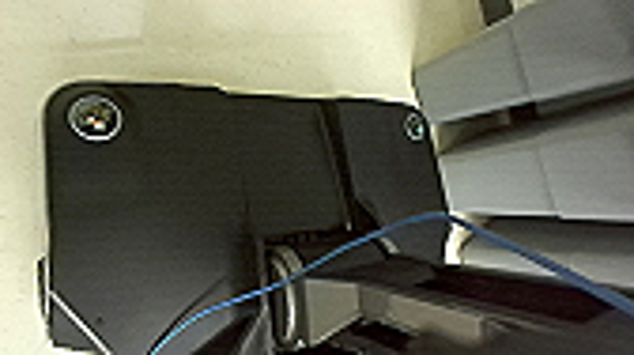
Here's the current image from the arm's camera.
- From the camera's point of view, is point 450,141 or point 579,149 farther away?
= point 450,141
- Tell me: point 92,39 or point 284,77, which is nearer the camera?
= point 92,39
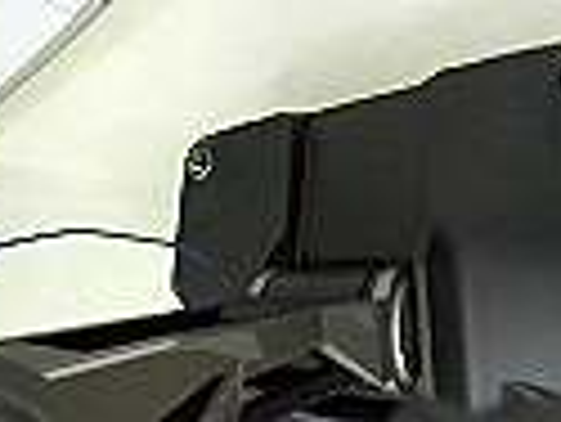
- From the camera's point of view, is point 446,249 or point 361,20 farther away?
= point 361,20
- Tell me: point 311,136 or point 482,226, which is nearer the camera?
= point 482,226
